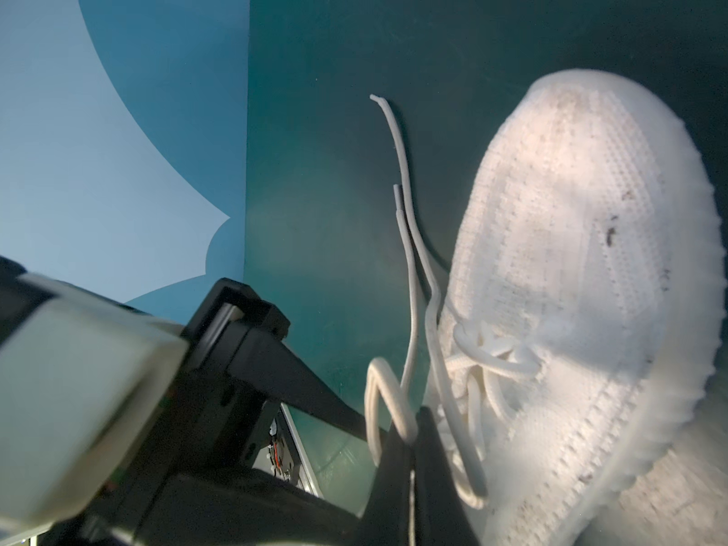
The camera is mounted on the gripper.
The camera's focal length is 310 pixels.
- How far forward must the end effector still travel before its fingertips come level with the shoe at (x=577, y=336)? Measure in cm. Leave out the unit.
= 1.5
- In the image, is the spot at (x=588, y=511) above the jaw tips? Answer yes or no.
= No
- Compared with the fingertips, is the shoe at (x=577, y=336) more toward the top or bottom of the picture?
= Top
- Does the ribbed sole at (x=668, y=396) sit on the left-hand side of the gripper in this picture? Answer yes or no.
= No
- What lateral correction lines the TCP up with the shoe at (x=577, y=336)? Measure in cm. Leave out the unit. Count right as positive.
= 5.6
